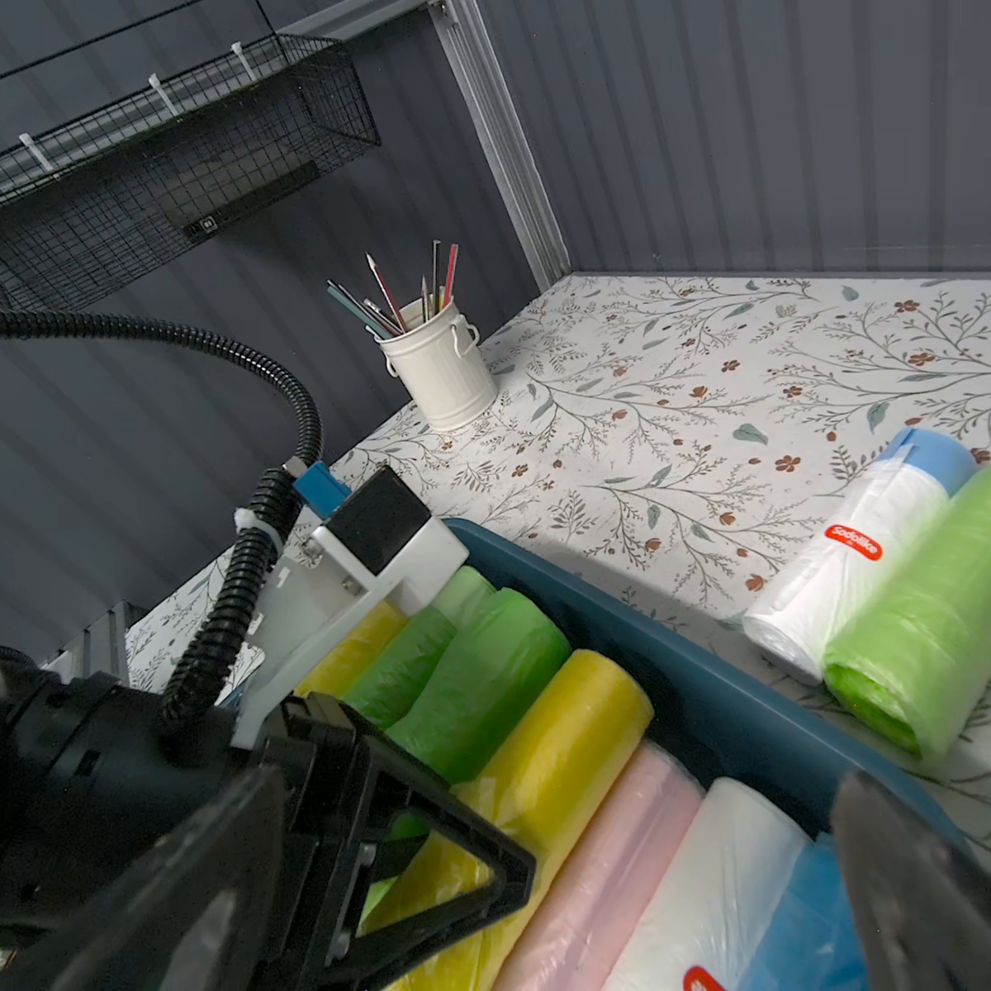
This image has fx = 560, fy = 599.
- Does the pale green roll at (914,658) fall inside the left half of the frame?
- No.
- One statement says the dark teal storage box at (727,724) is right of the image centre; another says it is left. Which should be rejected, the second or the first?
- The second.
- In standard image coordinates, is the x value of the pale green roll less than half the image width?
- No.
